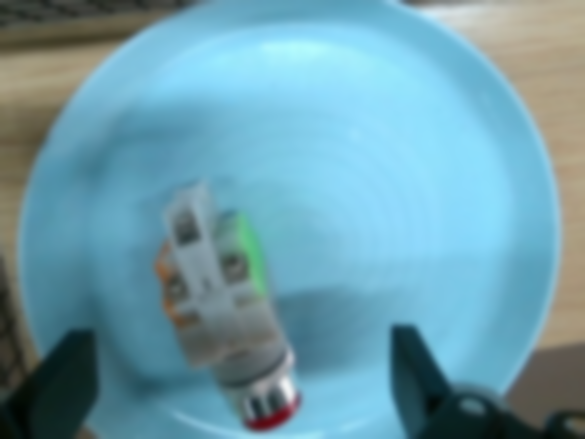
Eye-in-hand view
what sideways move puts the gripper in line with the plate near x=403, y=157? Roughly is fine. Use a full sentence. Compared with the fingertips, the plate near x=403, y=157 sits off to the side by 6 cm to the right.
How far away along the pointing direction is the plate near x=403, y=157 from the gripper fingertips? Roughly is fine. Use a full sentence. To be level with the plate near x=403, y=157, the gripper must still advance 3 cm.
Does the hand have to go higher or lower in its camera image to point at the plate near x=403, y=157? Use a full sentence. The gripper, to aim squarely at the plate near x=403, y=157, must move in the image up.
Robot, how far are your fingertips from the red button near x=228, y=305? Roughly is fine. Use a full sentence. The distance from the fingertips to the red button near x=228, y=305 is 2 cm.
